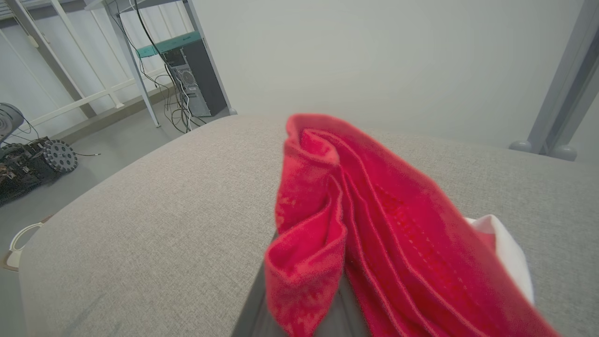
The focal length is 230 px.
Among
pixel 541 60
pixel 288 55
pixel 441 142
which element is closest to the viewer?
pixel 441 142

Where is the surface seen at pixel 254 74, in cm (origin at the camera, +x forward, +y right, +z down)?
(80.8, -15.9, -39.5)

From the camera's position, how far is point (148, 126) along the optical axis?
1.563 meters

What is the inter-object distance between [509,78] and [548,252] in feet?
1.457

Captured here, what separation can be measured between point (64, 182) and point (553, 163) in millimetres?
1799

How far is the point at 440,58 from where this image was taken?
1.597ft

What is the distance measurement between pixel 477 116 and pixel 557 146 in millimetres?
168

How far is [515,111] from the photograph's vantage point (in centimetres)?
46.4

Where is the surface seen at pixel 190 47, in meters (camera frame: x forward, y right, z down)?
(1.394, -0.670, -0.856)

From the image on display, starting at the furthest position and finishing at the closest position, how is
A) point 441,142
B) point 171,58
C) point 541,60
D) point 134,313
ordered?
point 171,58
point 541,60
point 441,142
point 134,313

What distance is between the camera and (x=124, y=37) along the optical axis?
1071mm

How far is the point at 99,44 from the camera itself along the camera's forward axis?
61.03 inches

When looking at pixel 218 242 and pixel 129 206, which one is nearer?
pixel 218 242

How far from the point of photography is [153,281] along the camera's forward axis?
218mm

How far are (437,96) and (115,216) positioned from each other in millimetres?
668

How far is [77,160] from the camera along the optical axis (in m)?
1.367

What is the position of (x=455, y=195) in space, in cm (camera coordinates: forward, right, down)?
(22.6, 15.4, 0.9)

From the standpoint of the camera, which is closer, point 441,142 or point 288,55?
point 441,142

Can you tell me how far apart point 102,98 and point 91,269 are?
2.015 metres

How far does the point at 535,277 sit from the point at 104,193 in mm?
546

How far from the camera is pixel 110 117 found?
1679mm

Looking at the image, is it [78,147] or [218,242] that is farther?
[78,147]

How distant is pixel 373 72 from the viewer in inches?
22.97
